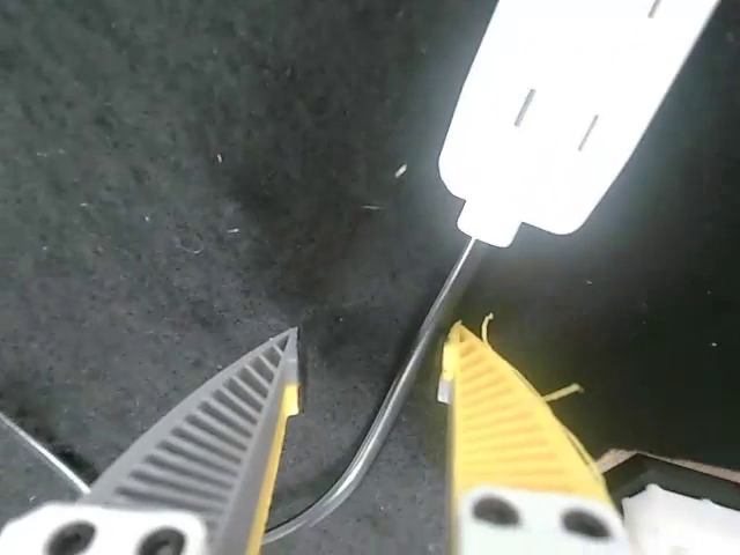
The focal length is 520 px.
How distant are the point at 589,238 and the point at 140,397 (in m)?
0.12

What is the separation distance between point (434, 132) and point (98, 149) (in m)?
0.07

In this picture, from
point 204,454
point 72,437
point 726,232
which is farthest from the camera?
point 72,437

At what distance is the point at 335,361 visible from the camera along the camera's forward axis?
131mm

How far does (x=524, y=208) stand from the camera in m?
0.11

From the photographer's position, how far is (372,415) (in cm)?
13.6

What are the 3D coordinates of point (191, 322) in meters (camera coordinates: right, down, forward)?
(-0.041, 0.013, 0.130)

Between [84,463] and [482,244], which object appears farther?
[84,463]

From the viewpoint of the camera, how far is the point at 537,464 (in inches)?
3.35

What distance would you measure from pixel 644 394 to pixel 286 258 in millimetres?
93

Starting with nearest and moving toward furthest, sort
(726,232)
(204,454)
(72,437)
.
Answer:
(204,454), (726,232), (72,437)

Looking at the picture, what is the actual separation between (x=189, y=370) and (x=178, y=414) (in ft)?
0.14

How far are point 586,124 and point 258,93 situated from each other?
65 millimetres

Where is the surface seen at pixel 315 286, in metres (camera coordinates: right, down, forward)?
(-0.010, 0.004, 0.125)

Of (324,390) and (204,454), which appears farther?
(324,390)

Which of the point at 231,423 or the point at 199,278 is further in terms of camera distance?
the point at 199,278

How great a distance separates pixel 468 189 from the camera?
0.355ft

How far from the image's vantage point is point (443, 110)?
10.9 centimetres

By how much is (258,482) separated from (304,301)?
46 mm

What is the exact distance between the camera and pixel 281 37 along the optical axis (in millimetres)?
106

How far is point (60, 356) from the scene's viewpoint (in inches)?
5.32

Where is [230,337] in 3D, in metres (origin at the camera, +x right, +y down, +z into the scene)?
(-0.031, 0.017, 0.131)

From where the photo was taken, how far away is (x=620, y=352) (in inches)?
4.95
